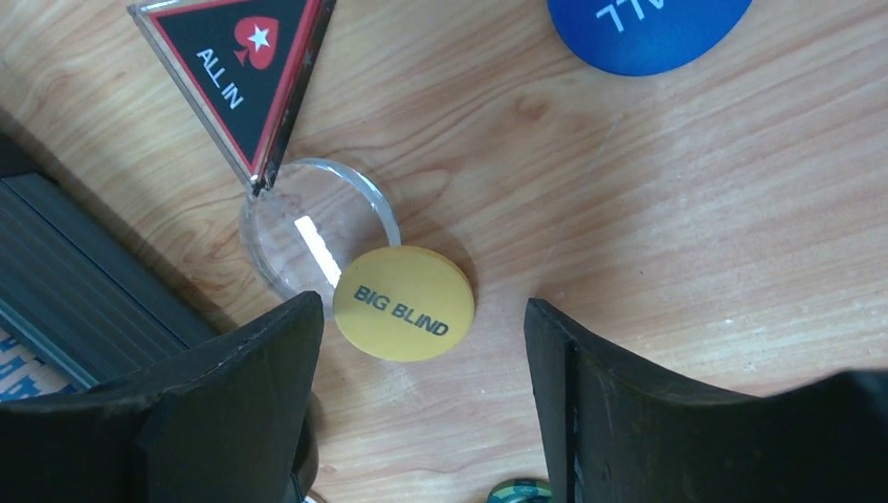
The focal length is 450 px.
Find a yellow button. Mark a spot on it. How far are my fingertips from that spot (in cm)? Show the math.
Where the fingertips would meet: at (421, 303), depth: about 14.9 cm
Yellow button: at (402, 298), depth: about 14.9 cm
Ahead = object depth - fingertip depth = 14.9 - 14.9 = 0.0 cm
Right of the fingertips: about -0.6 cm
Down from the fingertips: about -0.2 cm
Straight-line distance = sqrt(ahead^2 + right^2 + down^2) = sqrt(0.0^2 + (-0.6)^2 + (-0.2)^2) = 0.6 cm
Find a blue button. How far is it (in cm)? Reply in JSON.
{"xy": [637, 37], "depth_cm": 11.2}
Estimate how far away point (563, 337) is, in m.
0.101
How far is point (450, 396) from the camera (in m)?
0.175
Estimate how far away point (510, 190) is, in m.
0.138
